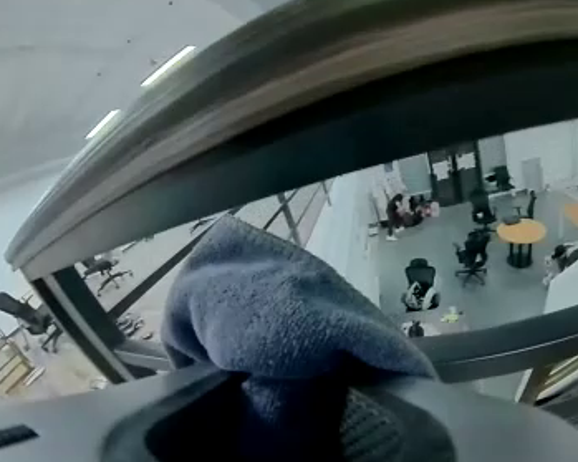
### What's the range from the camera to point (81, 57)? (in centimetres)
Maybe 310.2 cm.

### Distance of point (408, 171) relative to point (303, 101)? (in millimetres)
~8948 mm

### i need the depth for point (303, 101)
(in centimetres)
That's 13.8 cm.

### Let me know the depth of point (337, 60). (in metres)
It's 0.125 m away.

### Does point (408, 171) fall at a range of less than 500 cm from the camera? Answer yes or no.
no

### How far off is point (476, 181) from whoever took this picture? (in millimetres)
Its depth is about 7291 mm.

